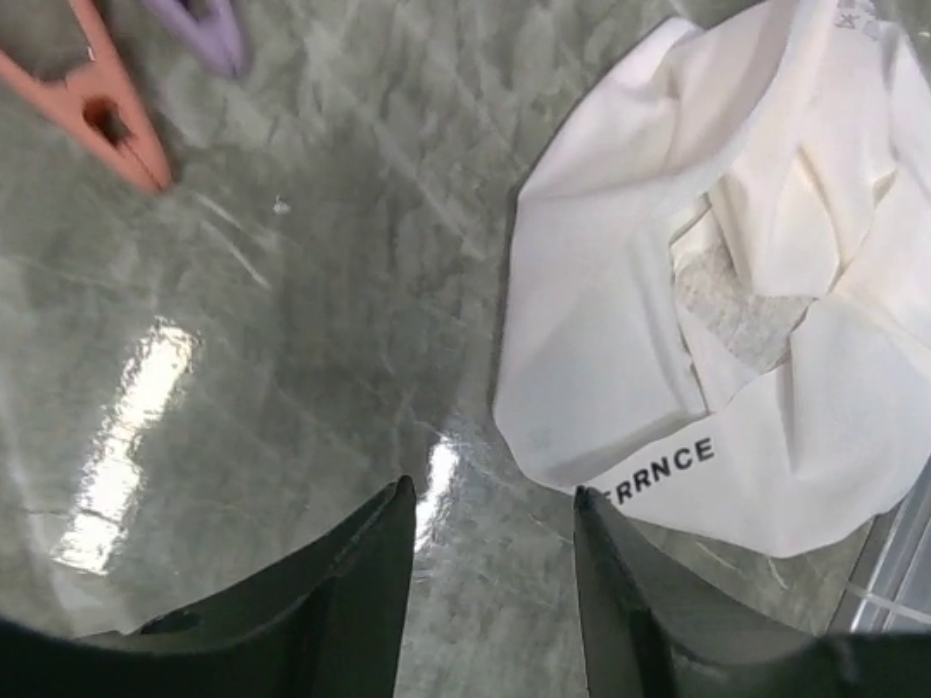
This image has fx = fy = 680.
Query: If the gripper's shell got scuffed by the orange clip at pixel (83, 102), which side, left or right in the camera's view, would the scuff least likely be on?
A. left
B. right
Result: B
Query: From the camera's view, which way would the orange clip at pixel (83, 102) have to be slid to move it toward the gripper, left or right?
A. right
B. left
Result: A
